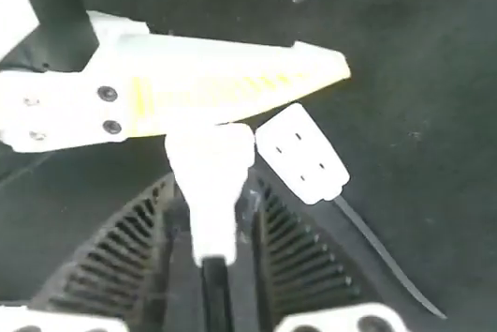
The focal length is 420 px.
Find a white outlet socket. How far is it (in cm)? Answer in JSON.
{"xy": [303, 154], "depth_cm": 21.7}
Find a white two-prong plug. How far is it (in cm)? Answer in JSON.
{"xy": [210, 170], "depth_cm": 11.5}
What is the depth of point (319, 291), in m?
0.088
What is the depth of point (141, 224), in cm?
10.8
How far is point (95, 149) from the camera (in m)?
0.226
